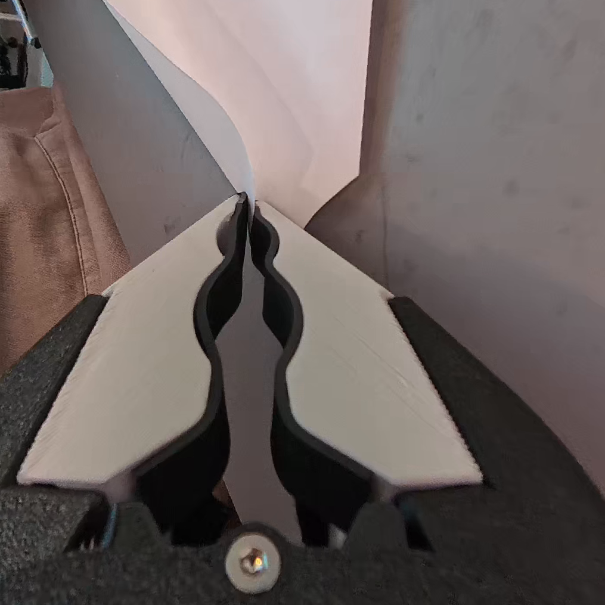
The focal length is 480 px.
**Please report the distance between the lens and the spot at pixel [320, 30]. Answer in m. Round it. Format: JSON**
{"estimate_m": 0.12}

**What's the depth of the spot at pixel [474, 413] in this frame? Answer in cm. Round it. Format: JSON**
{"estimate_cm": 8}

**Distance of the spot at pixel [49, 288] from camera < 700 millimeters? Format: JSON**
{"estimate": true}

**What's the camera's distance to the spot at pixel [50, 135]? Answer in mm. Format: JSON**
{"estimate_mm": 324}

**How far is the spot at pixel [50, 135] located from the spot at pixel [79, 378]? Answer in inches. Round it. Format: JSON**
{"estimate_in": 13}

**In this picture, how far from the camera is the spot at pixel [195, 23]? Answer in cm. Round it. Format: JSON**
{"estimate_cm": 16}

